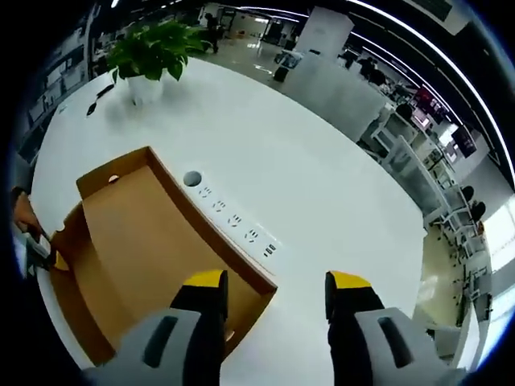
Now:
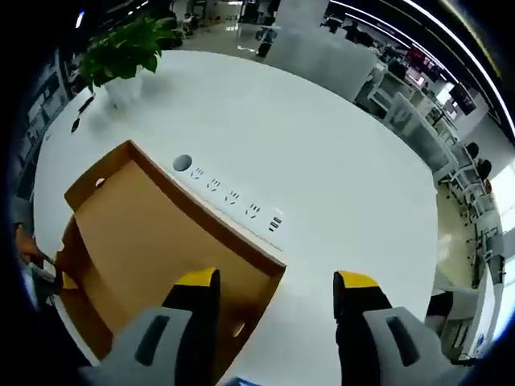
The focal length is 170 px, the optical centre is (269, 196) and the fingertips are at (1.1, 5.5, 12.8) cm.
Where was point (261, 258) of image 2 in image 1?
[255, 276]
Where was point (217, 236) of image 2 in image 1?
[218, 251]
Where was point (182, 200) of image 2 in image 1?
[189, 212]
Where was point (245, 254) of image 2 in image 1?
[241, 270]
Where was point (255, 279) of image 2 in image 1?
[247, 294]
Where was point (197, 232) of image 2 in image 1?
[200, 244]
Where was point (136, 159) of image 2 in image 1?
[151, 165]
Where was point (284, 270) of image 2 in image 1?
[275, 291]
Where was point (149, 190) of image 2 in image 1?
[159, 197]
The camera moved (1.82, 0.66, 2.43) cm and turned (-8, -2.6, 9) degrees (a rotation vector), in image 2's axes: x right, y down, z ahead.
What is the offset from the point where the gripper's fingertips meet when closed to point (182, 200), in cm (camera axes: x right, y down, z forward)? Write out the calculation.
Match in image 1: (189, 212)
Lens distortion: too large to triangulate
Depth ≈ 18.4 cm
Right of the camera ≈ -10.5 cm
Down from the camera ≈ 0.5 cm
From the fingertips = (right, down, depth) - fingertips = (-10.5, 0.5, 18.4) - (1.1, 5.5, 12.8) = (-11.6, -5.0, 5.6) cm
Is that point where the fingertips would close? no
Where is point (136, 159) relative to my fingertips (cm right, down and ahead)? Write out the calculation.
Match in image 1: (151, 165)
Lens distortion: too large to triangulate
Depth ≈ 20.4 cm
Right of the camera ≈ -21.3 cm
Down from the camera ≈ -5.9 cm
From the fingertips = (right, down, depth) - fingertips = (-21.3, -5.9, 20.4) - (1.1, 5.5, 12.8) = (-22.4, -11.4, 7.6) cm
Is that point where the fingertips would close? no
